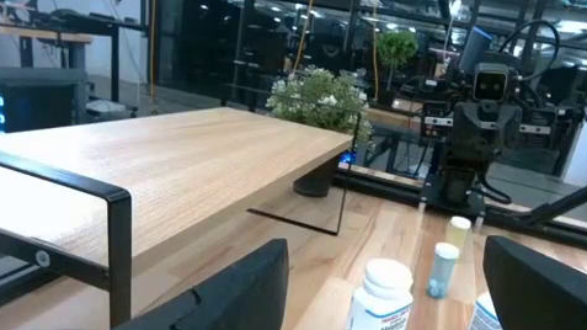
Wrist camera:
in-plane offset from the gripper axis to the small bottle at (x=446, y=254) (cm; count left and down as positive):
-9.7, 16.8
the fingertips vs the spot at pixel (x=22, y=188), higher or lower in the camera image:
lower
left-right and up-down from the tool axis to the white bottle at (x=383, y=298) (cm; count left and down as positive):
-1.7, 14.1
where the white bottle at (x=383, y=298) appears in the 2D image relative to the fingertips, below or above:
below
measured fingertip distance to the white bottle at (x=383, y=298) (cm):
22.8
